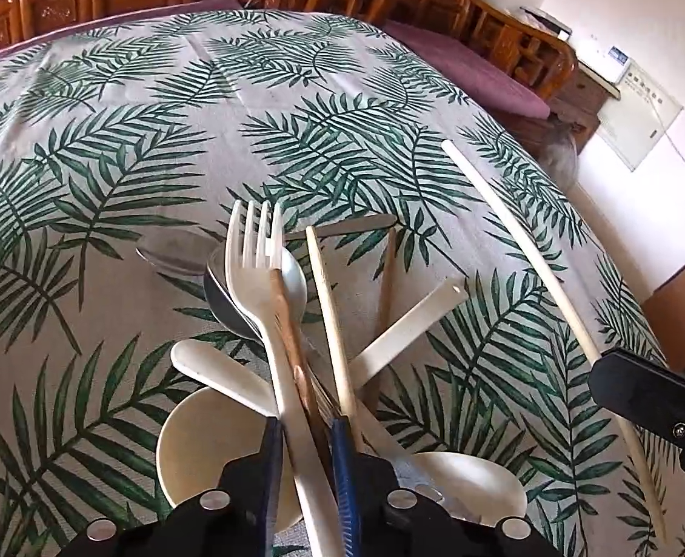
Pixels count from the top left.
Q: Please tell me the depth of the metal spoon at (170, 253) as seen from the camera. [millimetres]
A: 167
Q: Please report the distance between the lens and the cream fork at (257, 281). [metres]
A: 0.149
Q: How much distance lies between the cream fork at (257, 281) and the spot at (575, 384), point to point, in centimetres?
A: 19.5
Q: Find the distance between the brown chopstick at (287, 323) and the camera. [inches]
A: 5.4
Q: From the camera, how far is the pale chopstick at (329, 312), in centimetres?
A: 14.5
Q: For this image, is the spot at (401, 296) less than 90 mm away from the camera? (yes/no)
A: no
